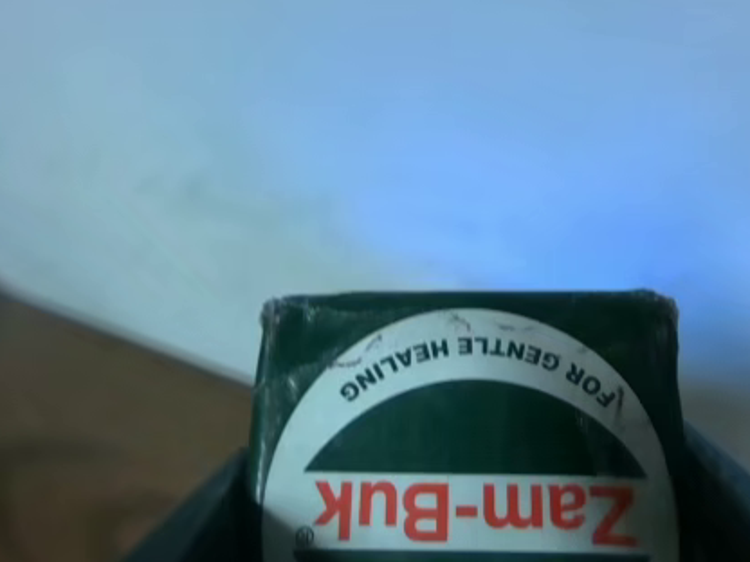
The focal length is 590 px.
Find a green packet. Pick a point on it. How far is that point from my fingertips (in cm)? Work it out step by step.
Where the fingertips would meet: at (445, 493), depth ≈ 9.5 cm
Green packet: at (466, 472), depth ≈ 7.4 cm
Ahead = object depth - fingertip depth = 7.4 - 9.5 = -2.1 cm
Right of the fingertips ≈ 0.3 cm
Down from the fingertips ≈ -1.0 cm
Total distance = √(ahead² + right² + down²) = √((-2.1)² + 0.3² + (-1.0)²) = 2.3 cm
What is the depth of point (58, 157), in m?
0.30
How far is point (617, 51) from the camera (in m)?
0.16
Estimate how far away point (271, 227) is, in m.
0.27
